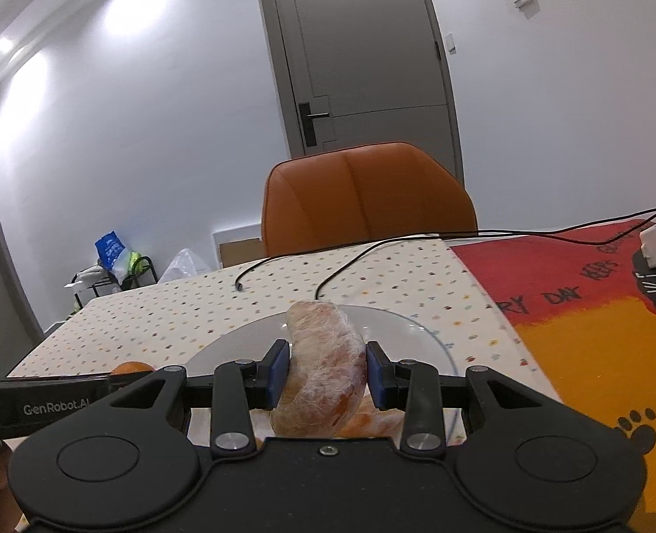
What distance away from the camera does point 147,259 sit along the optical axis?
1.82 meters

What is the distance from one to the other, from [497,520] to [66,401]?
0.465 feet

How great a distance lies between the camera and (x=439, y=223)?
0.70 meters

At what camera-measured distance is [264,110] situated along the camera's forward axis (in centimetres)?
155.9

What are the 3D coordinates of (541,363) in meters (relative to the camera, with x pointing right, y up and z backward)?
(0.178, -0.081, -0.222)

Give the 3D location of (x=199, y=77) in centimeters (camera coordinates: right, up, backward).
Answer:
(-70.3, 103.7, -148.0)

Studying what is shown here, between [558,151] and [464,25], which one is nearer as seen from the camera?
[558,151]

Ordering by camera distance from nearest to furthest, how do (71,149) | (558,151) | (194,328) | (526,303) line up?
(526,303) → (194,328) → (558,151) → (71,149)

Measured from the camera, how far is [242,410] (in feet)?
0.23

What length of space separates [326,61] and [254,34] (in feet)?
1.39

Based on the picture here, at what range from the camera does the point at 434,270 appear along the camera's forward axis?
416 millimetres

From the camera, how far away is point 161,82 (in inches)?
58.22

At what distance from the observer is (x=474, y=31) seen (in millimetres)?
1020

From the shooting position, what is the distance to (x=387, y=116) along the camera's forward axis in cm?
155.3

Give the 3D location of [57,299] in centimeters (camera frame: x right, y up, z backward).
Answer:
(-224.0, -27.1, -201.2)

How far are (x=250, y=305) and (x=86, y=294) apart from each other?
2159 millimetres

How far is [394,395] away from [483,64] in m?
1.45

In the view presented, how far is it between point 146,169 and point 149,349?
170.2cm

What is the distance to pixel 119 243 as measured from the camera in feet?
5.79

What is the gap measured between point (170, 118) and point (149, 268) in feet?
2.99

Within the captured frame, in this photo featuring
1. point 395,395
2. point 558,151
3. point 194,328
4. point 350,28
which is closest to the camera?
point 395,395

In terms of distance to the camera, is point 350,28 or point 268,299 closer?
point 268,299

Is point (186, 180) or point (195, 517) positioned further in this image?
point (186, 180)
